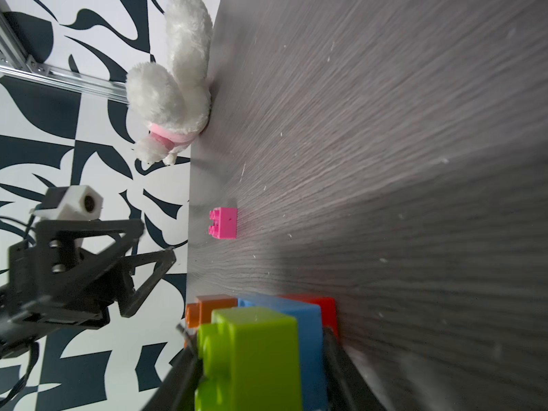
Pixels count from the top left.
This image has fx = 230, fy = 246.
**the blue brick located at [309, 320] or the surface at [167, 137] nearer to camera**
That would be the blue brick located at [309, 320].

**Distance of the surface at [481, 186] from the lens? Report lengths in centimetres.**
About 6.3 centimetres from the camera.

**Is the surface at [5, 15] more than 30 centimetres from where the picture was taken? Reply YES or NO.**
YES

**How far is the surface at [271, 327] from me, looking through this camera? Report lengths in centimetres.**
7.1 centimetres, roughly.

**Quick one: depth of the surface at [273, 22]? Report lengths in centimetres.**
The depth is 19.4 centimetres.

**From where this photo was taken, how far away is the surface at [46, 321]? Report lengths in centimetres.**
About 18.2 centimetres from the camera.

